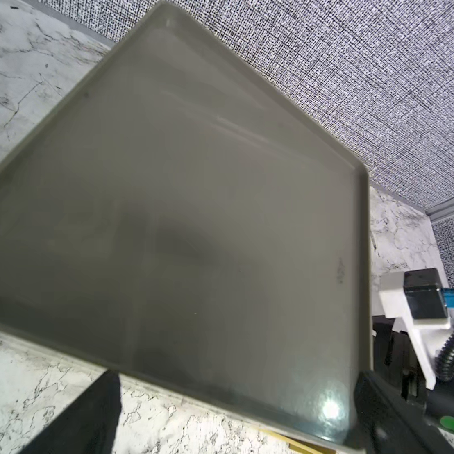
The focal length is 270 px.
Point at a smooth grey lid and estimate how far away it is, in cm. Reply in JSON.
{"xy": [157, 241], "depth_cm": 12.6}
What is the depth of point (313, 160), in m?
0.204
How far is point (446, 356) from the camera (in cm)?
22.2
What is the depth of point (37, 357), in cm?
24.7
